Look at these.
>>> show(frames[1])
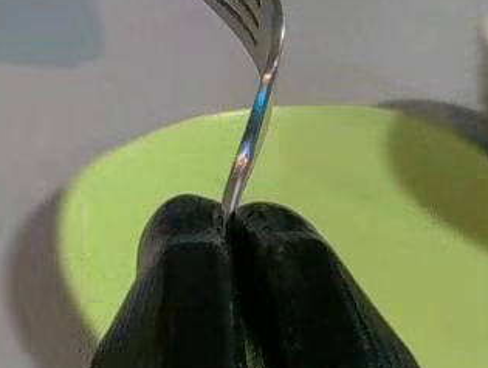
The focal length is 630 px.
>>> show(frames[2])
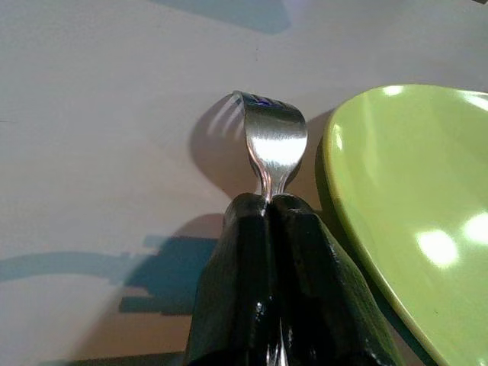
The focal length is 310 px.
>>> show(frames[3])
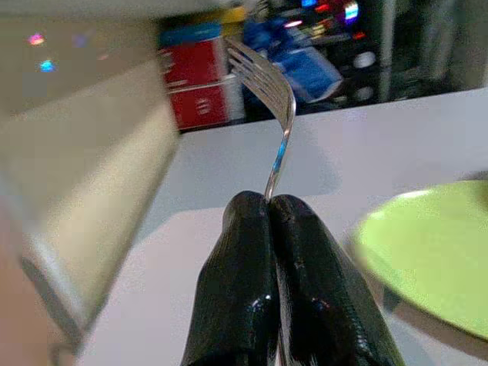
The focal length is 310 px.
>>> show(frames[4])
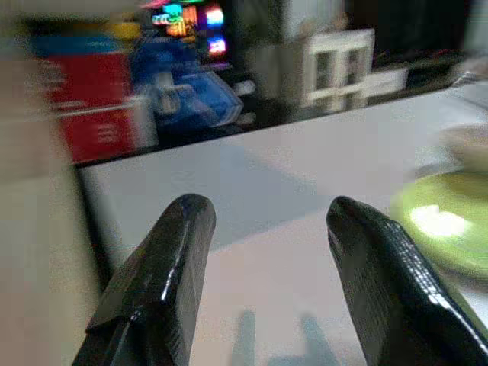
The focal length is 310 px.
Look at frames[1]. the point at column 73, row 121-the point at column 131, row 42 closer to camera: The point at column 73, row 121.
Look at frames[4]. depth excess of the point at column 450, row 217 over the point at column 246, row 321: 111 mm.
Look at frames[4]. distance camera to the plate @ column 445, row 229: 351 mm.
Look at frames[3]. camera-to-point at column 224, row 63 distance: 792 mm.
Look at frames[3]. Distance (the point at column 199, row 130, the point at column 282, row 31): 350 mm.
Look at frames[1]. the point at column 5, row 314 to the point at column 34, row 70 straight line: 151 mm.
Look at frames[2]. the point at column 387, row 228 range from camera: 118 mm.
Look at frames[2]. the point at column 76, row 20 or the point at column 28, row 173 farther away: The point at column 76, row 20.
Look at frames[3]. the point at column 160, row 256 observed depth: 363 mm.
